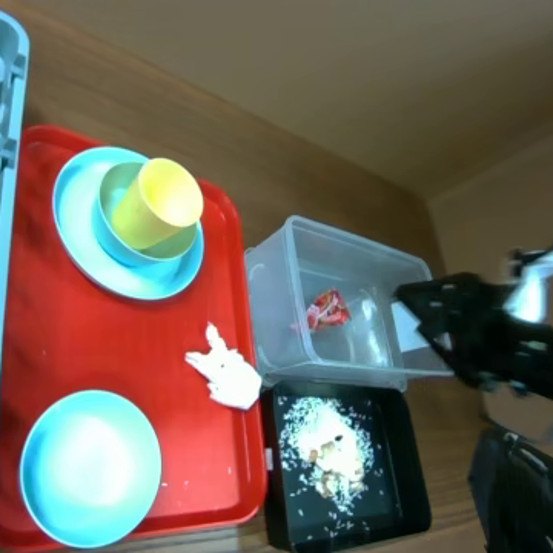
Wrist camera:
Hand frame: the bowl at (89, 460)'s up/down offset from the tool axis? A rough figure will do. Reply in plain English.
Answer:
In the tool frame, the up-or-down offset from the tool line to the bowl at (89, 460) is 26 centimetres down.
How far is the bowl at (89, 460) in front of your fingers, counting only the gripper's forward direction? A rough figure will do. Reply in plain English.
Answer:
For the fingertips to be even with the bowl at (89, 460), the arm must advance 24 centimetres.
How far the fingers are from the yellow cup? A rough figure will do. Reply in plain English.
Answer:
The yellow cup is located 41 centimetres from the end effector's fingertips.
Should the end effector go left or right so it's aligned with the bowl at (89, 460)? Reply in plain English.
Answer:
With the gripper as reference, the bowl at (89, 460) sits to the left.
